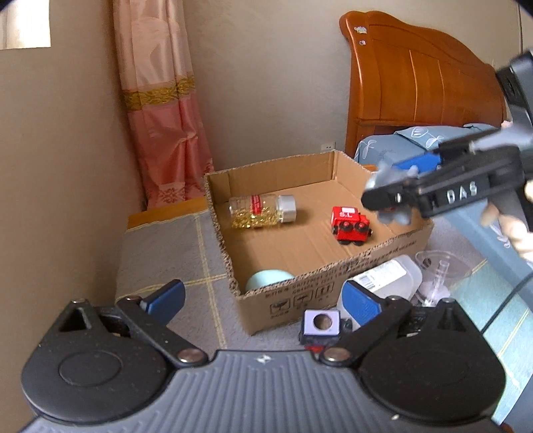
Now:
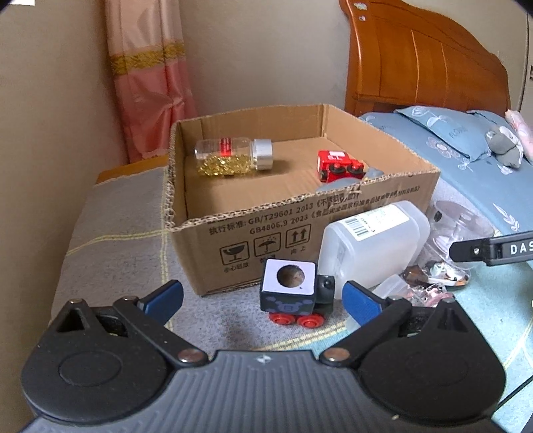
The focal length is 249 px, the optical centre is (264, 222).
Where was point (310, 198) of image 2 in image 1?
[335, 266]
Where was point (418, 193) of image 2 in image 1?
[414, 246]
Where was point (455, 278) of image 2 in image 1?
hidden
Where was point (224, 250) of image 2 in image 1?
[273, 305]
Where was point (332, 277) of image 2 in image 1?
[350, 320]
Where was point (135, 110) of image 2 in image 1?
[150, 143]
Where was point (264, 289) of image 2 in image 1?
[305, 332]
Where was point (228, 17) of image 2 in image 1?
[233, 45]
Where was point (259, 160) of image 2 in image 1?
[284, 215]
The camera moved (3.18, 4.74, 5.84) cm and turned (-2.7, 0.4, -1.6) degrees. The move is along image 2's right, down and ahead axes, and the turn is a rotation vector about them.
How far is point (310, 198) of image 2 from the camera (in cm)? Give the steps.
Match in image 1: (335, 266)
Lens distortion: small
With the camera's turn undone = (335, 266) rotated by (2.7, -0.4, 1.6) degrees = (332, 256)
Disparity in y = 256 − 198 = 58 px
Pixels from centre = 256 − 222 = 34 px
Depth = (focal length × move down − pixels from centre × move ahead) / disparity = (249 × 4.74 − 34 × 5.84) / 58 = (1180.26 − 198.56) / 58 = 981.7 / 58 = 16.9 cm
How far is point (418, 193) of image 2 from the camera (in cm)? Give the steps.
Match in image 1: (414, 246)
Lens distortion: too large to triangulate
Depth ≈ 20.3 cm
